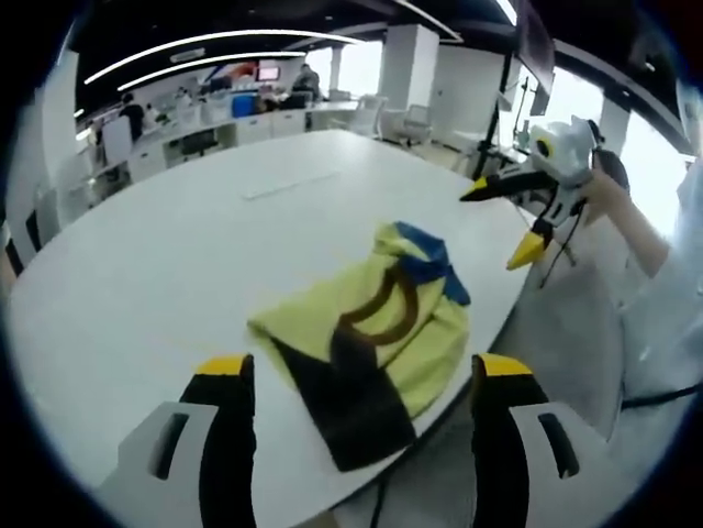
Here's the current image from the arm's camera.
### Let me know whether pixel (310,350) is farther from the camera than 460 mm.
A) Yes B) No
B

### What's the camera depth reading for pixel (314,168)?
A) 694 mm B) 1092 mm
A

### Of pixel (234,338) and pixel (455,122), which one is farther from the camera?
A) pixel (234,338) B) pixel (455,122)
B

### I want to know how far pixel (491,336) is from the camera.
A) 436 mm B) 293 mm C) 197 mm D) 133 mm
B

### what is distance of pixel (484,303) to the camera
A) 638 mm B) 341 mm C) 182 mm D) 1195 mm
B

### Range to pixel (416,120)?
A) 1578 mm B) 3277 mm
B

